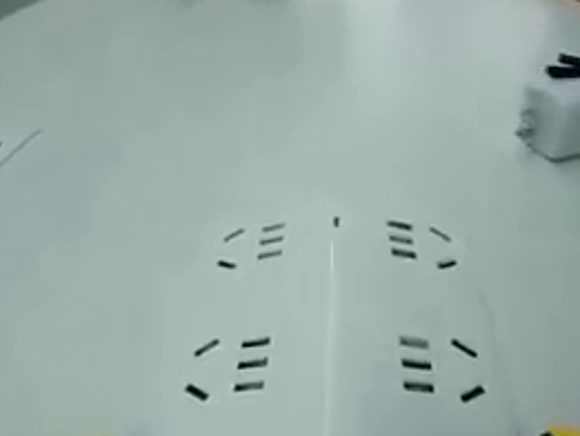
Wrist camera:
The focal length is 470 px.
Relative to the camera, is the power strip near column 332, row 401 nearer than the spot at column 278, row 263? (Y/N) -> Y
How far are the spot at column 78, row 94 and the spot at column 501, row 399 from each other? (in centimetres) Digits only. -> 36.2
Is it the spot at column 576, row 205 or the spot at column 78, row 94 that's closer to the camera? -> spot at column 576, row 205
